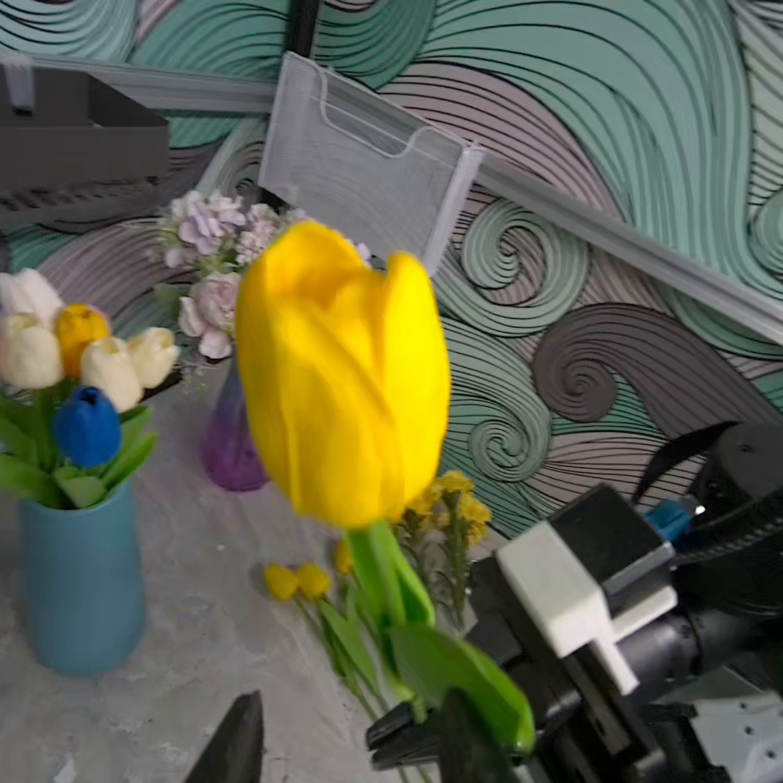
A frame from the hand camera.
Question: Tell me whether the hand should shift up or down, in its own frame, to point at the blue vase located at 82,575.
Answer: down

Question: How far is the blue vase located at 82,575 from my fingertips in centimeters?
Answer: 32.8

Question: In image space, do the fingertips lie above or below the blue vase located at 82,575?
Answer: below

